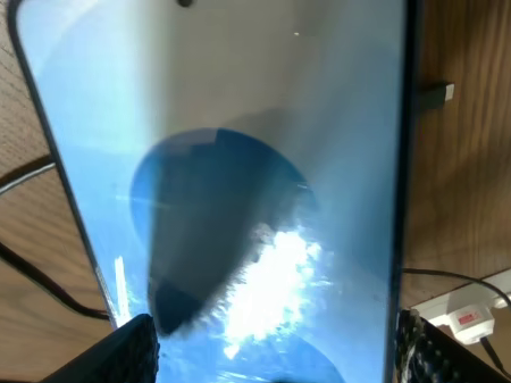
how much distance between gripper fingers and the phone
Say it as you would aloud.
six centimetres
